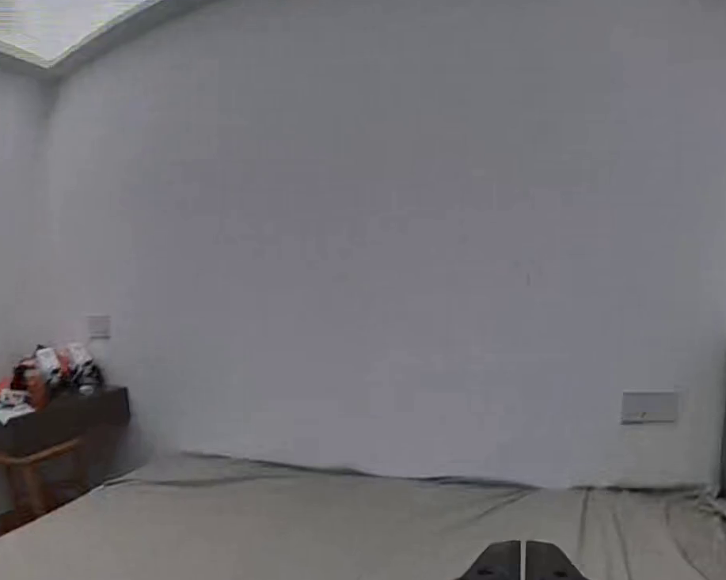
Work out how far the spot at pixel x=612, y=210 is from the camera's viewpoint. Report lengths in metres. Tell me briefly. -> Measured from the camera, the spot at pixel x=612, y=210 is 1.15 m away.
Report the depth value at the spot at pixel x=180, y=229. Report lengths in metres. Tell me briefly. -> The camera sees the spot at pixel x=180, y=229 at a depth of 1.69 m.
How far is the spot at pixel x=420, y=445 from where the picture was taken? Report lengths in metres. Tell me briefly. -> The depth of the spot at pixel x=420, y=445 is 1.34 m.
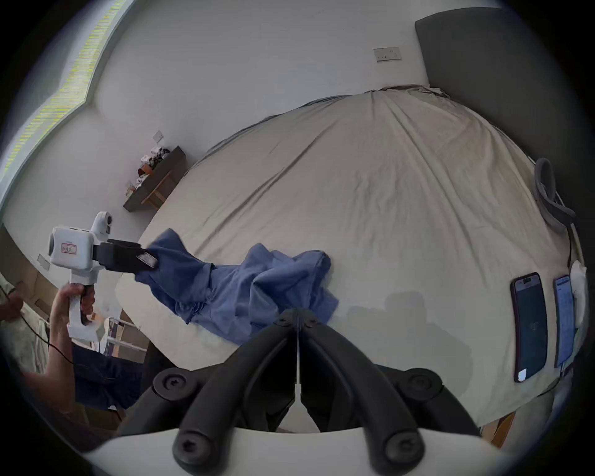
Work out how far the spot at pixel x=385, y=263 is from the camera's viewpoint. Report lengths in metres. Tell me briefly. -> Measured from the camera, the spot at pixel x=385, y=263 is 0.24 m away.
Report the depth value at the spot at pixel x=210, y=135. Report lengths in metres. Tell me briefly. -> The camera sees the spot at pixel x=210, y=135 at a depth of 1.33 m.
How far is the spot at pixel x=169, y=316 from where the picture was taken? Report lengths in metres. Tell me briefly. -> The depth of the spot at pixel x=169, y=316 is 0.35 m.
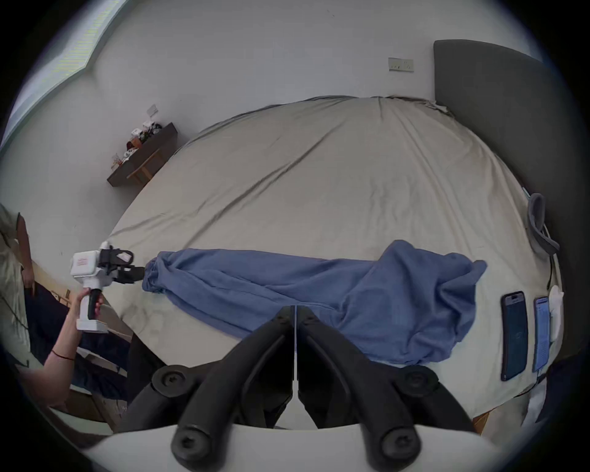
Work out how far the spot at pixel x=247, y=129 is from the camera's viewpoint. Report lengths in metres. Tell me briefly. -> Measured from the camera, the spot at pixel x=247, y=129 is 0.84 m away.
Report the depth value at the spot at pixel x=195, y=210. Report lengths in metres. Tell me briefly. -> The camera sees the spot at pixel x=195, y=210 at a depth of 0.48 m.
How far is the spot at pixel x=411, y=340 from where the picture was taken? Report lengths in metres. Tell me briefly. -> The depth of the spot at pixel x=411, y=340 is 0.16 m.
